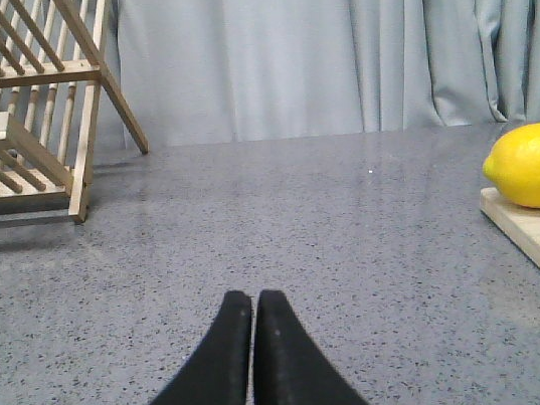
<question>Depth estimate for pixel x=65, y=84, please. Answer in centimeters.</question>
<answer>Around 64.2 centimeters</answer>
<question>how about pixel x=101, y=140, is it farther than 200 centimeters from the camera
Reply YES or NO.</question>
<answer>NO</answer>
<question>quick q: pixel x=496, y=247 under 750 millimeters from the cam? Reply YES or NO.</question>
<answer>YES</answer>
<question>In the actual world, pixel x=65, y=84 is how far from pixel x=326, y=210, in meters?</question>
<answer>Around 0.397 meters</answer>
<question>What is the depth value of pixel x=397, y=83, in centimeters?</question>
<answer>Around 73.9 centimeters</answer>
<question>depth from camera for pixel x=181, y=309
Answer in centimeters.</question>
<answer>Around 33.1 centimeters</answer>
